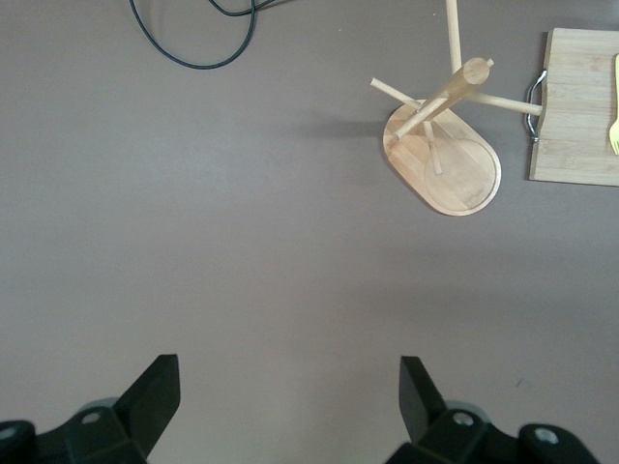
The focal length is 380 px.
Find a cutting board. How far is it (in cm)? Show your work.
Position in the image: (573, 152)
Opposite edges: (574, 182), (582, 30)
Apparent size = √((582 − 574)² + (182 − 30)²) = 152 px
True size ≈ 23.8 cm
Depth = focal length × true size / apparent size = 380 × 23.8 / 152 = 59.5 cm
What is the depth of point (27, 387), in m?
0.70
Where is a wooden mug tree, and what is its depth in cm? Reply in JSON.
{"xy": [432, 149], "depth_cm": 54.8}
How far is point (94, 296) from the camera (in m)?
0.68
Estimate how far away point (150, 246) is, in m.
0.66
